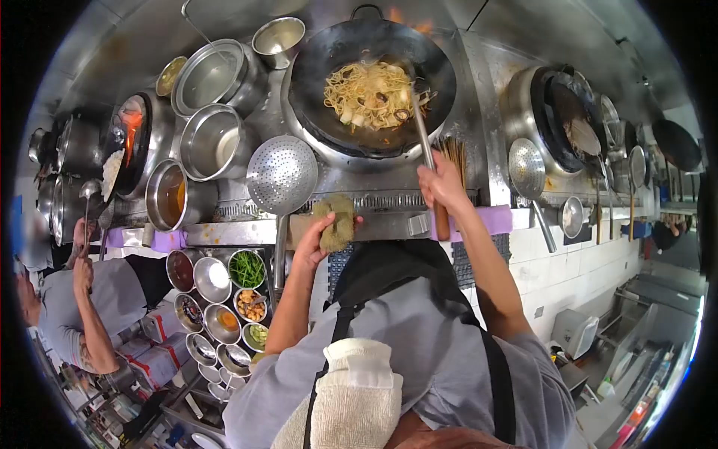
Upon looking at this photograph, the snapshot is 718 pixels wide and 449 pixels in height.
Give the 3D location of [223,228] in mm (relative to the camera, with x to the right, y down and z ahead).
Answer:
(-463, 17, 649)

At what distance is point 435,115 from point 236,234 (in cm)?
68.4

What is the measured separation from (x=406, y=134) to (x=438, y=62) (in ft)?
0.83

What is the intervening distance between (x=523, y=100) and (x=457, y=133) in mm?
342

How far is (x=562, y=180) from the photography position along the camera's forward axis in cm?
74.0

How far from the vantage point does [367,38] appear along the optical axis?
0.53m

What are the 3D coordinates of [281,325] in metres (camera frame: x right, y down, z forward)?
(-0.172, 0.209, 0.418)

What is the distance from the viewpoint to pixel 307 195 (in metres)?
0.64

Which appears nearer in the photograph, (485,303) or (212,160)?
(485,303)

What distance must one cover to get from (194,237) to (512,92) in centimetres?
131.6

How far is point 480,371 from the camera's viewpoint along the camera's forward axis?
18.5 cm

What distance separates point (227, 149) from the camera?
26.68 inches

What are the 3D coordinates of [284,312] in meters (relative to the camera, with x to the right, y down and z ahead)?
(-0.167, 0.185, 0.431)

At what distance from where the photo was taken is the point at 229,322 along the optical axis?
628 millimetres

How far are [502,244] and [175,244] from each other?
5.978 ft

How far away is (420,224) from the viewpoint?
24.75 inches

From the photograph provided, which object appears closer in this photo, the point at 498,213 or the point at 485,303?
the point at 485,303

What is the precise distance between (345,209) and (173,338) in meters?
2.03

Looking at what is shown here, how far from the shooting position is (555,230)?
4.593 ft

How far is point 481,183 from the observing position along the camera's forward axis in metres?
0.71

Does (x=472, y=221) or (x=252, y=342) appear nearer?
(x=472, y=221)
